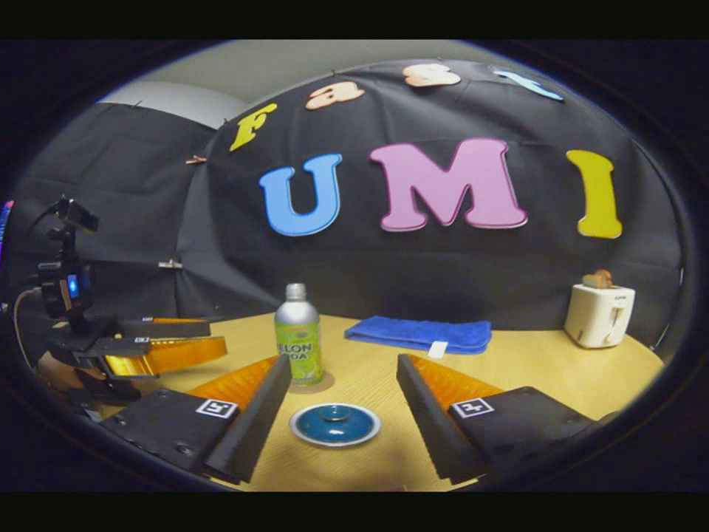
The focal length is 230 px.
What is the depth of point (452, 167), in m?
0.41
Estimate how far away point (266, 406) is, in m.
0.09
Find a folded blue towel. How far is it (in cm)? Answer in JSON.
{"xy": [419, 334], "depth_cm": 50.8}
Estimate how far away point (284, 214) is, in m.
0.73
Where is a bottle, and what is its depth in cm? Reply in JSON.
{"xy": [298, 336], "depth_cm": 29.3}
